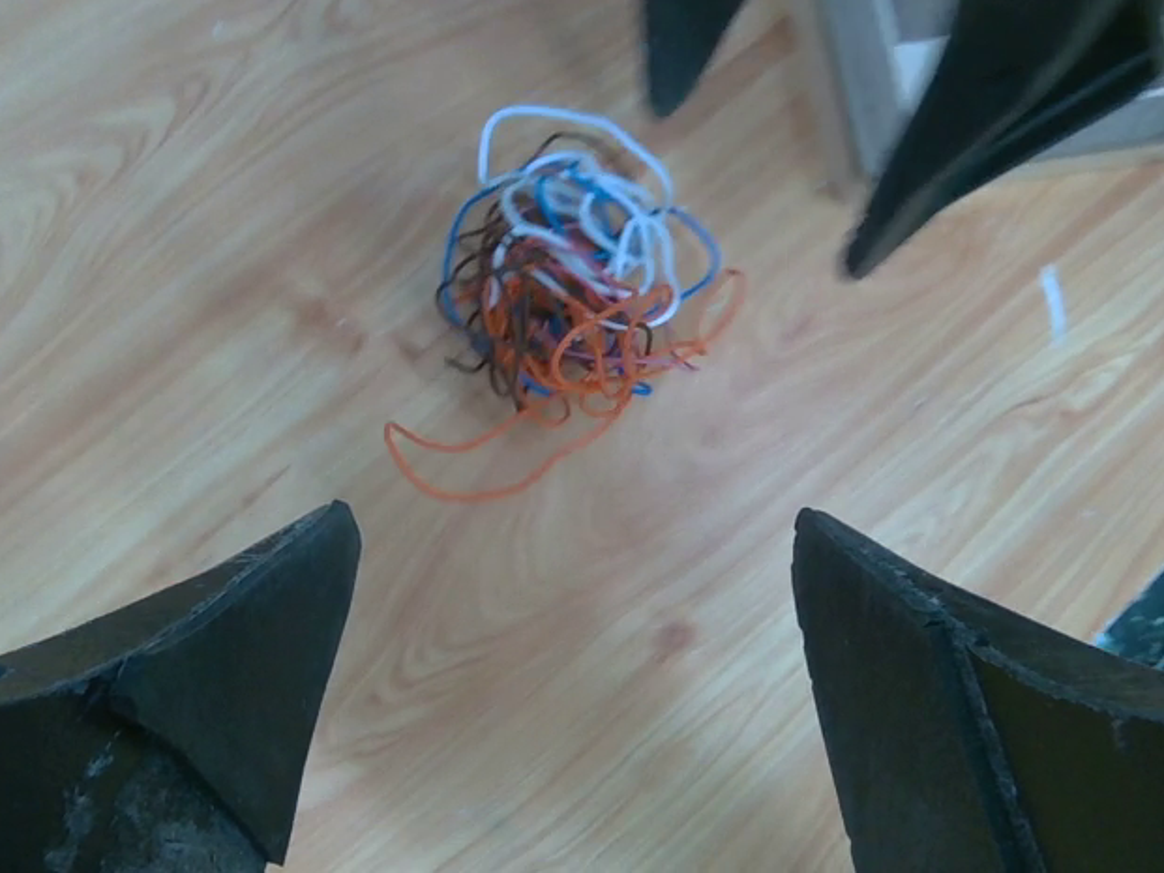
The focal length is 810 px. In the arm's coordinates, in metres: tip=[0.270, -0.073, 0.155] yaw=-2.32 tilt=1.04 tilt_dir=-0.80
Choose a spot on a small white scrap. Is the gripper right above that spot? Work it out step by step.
Small white scrap: pixel (1052, 296)
Spot straight below the gripper: (536, 538)
Offset right in the picture ≈ 0.211 m
Offset up in the picture ≈ 0.101 m
Picture right, in the arm's axes = (cos(yaw), sin(yaw)) = (cos(-2.32), sin(-2.32)) = (-0.681, -0.732)
Picture up, in the arm's axes = (-sin(yaw), cos(yaw)) = (0.732, -0.681)
Move = offset right * picture right + offset up * picture up = 0.211 * (-0.681, -0.732) + 0.101 * (0.732, -0.681) = (-0.070, -0.223) m
New position = tip + move = (0.270, -0.073) + (-0.070, -0.223) = (0.200, -0.296) m
Distance to move = sqrt((-0.070)^2 + (-0.223)^2) = 0.234 m
Lined up (within 0.02 m)? 0.234 >= 0.02, so no
